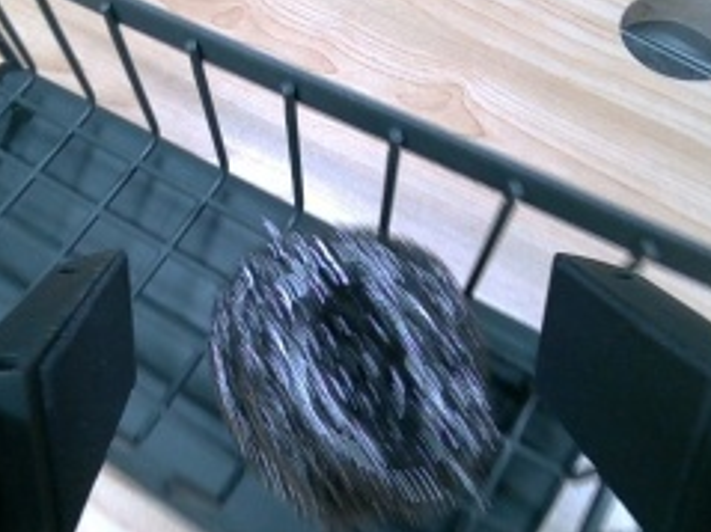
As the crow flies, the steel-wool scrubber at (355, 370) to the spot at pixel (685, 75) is 214 millimeters.
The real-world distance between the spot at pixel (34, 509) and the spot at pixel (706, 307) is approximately 228 millimeters.
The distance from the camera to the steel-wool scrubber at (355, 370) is 141 millimeters.
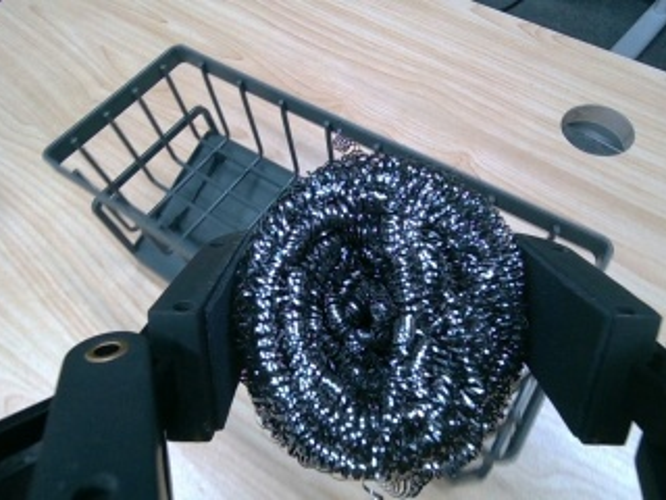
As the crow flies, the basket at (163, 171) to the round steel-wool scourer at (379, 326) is 294 millimeters.
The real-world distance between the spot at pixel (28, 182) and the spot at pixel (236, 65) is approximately 186 millimeters.
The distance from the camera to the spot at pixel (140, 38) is 417 millimeters.
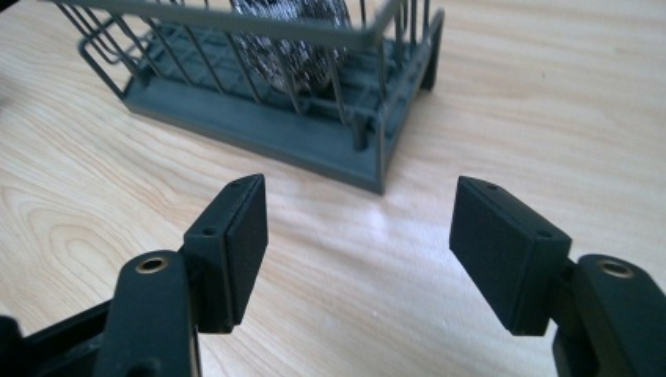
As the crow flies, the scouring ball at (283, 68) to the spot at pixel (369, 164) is 71 millimeters.
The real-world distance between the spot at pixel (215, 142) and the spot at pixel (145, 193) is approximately 59 millimeters.
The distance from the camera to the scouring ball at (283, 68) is 185 millimeters.
